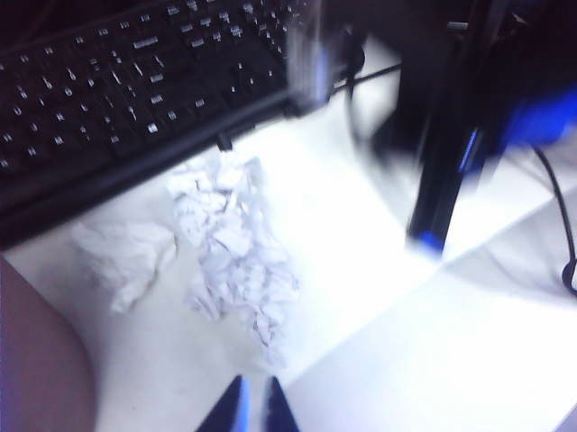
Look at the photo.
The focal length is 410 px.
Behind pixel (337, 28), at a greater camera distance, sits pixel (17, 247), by 0.102 meters.
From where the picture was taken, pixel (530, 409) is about 0.270 meters away.
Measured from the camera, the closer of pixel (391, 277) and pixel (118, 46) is pixel (391, 277).
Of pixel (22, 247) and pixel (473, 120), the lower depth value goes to pixel (473, 120).
